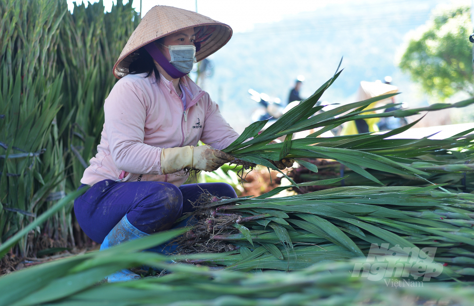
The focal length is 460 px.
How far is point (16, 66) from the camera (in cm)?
191.9
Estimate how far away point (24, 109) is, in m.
1.86
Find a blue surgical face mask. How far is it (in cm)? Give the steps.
Location: (182, 57)
Edges: (176, 45), (190, 70)
Span in pixels = √((190 - 176)² + (70 - 45)²) = 29 px
Actual span ≈ 10.6 cm
Depth = focal length × actual span / span in pixels = 460 × 10.6 / 29 = 168.1 cm
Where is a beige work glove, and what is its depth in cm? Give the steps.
Location: (192, 158)
Edges: (161, 160), (233, 157)
Span in pixels = √((233 - 161)² + (160 - 157)²) = 72 px
Actual span ≈ 23.4 cm
Depth = focal length × actual span / span in pixels = 460 × 23.4 / 72 = 149.5 cm
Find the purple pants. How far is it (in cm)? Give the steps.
Location: (138, 205)
Edges: (75, 214), (235, 191)
Span in pixels = √((235 - 75)² + (214 - 191)²) = 162 px
Actual span ≈ 54.7 cm
Depth = focal length × actual span / span in pixels = 460 × 54.7 / 162 = 155.3 cm
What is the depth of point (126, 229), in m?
1.53
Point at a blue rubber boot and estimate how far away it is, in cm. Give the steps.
Location: (118, 239)
Edges: (119, 281), (125, 214)
Span in pixels = √((125 - 119)² + (281 - 214)²) = 67 px
Actual span ≈ 22.3 cm
Depth = focal length × actual span / span in pixels = 460 × 22.3 / 67 = 153.1 cm
